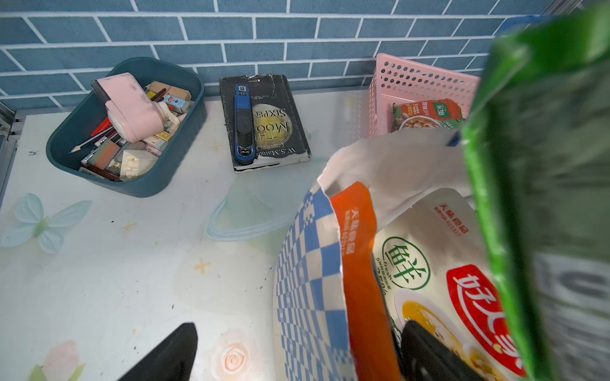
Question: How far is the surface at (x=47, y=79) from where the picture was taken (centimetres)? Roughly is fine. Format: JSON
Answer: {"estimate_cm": 39}

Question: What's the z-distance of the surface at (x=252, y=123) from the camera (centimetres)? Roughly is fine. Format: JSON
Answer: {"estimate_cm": 36}

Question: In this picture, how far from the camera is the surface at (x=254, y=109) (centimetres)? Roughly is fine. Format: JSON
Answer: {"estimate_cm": 44}

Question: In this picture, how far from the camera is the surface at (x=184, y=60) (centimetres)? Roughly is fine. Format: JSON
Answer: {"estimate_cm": 41}

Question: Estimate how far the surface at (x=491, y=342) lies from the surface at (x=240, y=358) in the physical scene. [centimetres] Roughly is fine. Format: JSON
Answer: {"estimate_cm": 28}

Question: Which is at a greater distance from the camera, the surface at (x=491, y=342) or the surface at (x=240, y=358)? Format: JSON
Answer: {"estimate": "surface at (x=240, y=358)"}

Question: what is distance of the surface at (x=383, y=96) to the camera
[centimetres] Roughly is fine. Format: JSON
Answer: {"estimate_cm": 53}

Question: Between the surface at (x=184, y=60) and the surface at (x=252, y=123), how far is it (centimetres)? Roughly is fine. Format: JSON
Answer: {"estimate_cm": 20}

